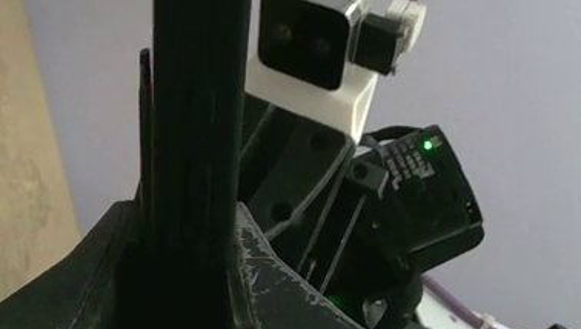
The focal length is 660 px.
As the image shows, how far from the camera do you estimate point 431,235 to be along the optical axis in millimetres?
348

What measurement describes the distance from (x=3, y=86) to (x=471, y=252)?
0.56 meters

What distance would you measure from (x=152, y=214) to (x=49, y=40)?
2.460 ft

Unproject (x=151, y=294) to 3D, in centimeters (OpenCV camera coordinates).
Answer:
(-2.1, 1.9, 9.7)

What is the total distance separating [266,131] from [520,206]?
606 mm

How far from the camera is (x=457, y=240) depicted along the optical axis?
1.173ft

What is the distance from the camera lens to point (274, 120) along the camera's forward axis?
0.901 ft

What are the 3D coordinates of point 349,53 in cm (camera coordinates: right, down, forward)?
(2.4, -4.6, 27.4)

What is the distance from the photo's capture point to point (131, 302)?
0.10m

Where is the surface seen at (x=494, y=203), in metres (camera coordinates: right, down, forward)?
(0.234, 0.044, 0.806)

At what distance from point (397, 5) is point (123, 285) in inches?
8.62

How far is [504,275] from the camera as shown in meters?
0.82

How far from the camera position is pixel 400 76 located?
0.79 metres

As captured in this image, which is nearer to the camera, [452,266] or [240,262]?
[240,262]

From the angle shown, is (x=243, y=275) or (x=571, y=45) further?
(x=571, y=45)

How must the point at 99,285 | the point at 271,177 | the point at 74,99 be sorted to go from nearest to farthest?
the point at 99,285 < the point at 271,177 < the point at 74,99

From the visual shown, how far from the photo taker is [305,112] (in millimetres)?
283

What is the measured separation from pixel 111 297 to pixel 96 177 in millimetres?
730

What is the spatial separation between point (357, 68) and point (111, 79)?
55.6 centimetres

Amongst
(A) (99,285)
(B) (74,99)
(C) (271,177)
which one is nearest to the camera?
(A) (99,285)

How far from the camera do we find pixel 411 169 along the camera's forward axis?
33.5 centimetres

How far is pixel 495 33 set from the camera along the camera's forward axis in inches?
31.00
